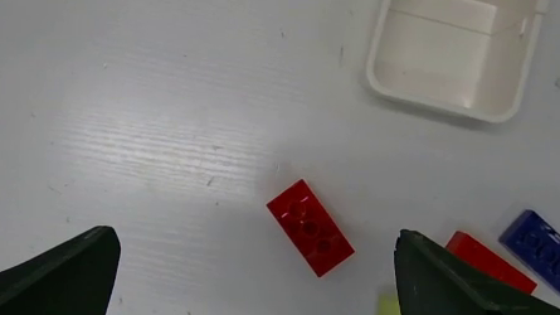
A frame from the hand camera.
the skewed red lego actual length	6 centimeters
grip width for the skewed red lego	3 centimeters
